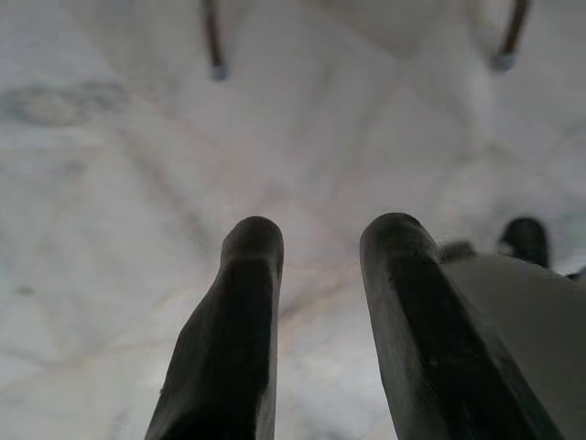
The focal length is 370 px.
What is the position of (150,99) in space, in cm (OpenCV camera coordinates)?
(-24.8, -19.9, 62.9)

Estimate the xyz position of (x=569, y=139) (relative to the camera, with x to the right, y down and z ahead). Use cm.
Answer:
(40.2, -11.4, 54.9)

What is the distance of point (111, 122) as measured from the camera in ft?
2.122

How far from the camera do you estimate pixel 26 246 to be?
2.397 ft

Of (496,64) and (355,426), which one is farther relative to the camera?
(355,426)

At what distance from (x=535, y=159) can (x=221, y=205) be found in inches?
19.31

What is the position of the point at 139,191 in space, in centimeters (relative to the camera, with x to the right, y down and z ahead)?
(-27.1, -4.5, 63.9)

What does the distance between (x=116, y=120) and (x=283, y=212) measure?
33.3 cm

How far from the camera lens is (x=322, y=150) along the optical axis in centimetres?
59.3

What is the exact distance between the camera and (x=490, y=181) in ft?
1.850

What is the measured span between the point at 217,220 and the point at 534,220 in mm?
494

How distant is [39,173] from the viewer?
707 mm

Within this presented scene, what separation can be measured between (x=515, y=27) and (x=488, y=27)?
0.201ft

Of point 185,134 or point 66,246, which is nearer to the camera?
point 185,134

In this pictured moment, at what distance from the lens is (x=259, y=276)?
0.232 feet

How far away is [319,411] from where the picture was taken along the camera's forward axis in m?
0.611

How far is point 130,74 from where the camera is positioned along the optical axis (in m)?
0.637

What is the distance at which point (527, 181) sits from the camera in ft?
1.832

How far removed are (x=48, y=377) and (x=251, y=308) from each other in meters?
0.886

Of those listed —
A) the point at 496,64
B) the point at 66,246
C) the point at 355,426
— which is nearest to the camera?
the point at 496,64

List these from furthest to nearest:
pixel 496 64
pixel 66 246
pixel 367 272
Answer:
1. pixel 66 246
2. pixel 496 64
3. pixel 367 272

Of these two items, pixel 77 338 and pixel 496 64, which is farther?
pixel 77 338

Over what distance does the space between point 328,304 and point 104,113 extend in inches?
19.94
